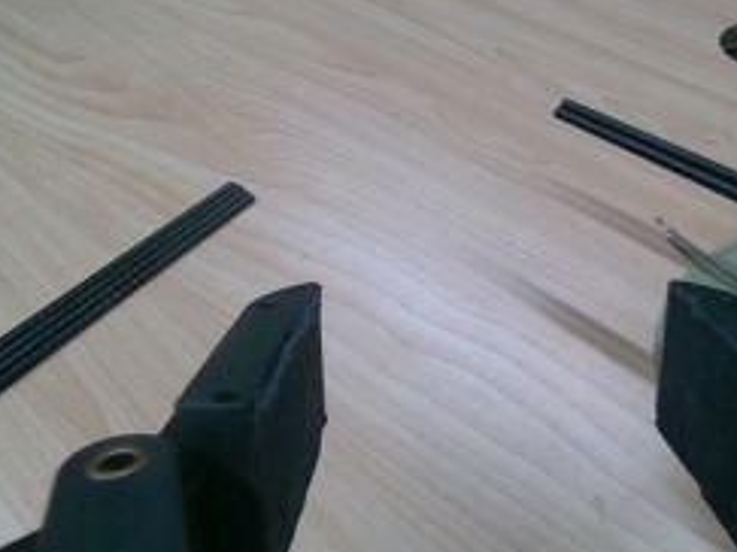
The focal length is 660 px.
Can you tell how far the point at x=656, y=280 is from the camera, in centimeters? 27.8 cm.
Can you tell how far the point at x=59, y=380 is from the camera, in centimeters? 28.6 cm.
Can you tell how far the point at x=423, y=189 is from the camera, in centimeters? 32.8 cm.
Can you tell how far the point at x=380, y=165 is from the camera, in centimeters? 34.3 cm.
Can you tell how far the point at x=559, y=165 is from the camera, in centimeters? 32.8 cm.
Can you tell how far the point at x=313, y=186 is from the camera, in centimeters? 33.9 cm.
